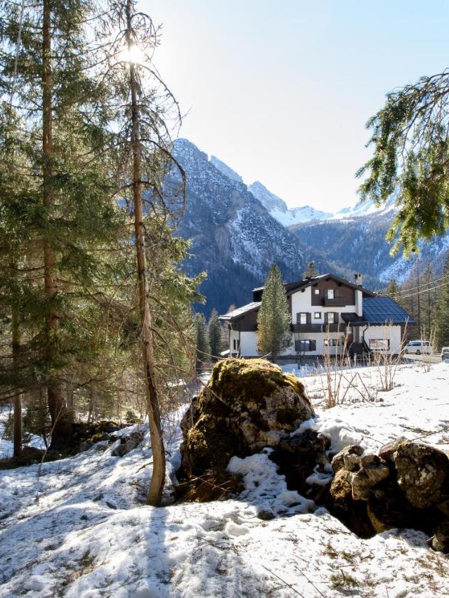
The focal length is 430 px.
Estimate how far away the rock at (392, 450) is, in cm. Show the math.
Edges: (404, 437), (385, 463)
True size ≈ 32.6 cm
Apparent size = √((404 − 385)² + (463 − 437)²) = 32 px
Depth = focal length × true size ÷ apparent size = 430 × 32.6 ÷ 32 = 438.1 cm
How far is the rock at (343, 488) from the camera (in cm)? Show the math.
Edges: (341, 469), (341, 503)
True size ≈ 36.1 cm
Apparent size = 503 − 469 = 34 px
Depth = focal length × true size ÷ apparent size = 430 × 36.1 ÷ 34 = 456.6 cm
